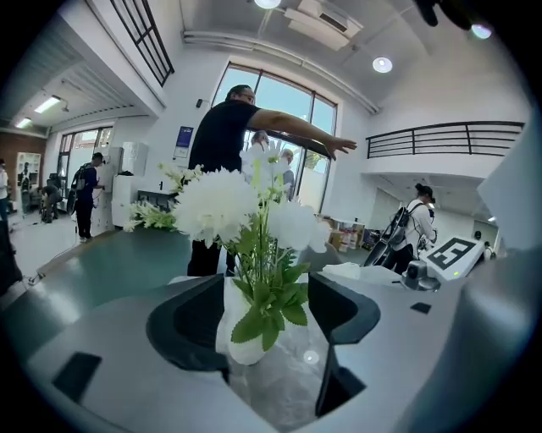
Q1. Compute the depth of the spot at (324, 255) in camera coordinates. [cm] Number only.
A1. 84.1

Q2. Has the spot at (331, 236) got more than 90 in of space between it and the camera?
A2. Yep

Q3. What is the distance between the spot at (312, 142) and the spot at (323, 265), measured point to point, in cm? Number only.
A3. 357.1

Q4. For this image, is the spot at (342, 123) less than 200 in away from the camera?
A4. Yep

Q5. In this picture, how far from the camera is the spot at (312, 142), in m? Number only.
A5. 3.313

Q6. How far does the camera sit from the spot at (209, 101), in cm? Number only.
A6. 217.0

